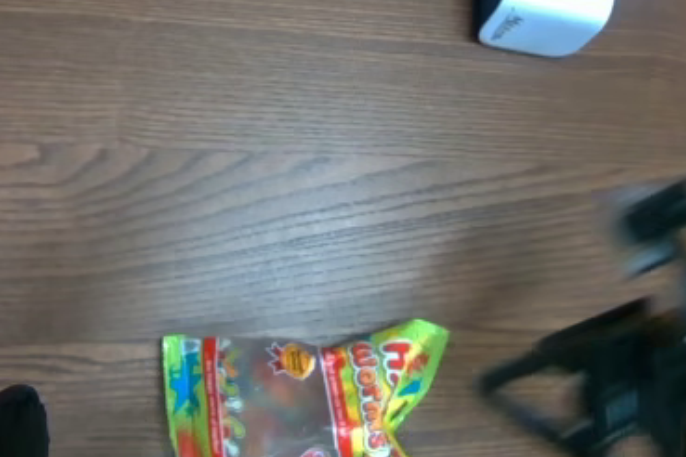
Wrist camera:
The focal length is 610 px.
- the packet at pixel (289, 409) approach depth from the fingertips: 19.5 cm
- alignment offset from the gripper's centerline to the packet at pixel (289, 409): Left 4.0 cm, then down 19.0 cm
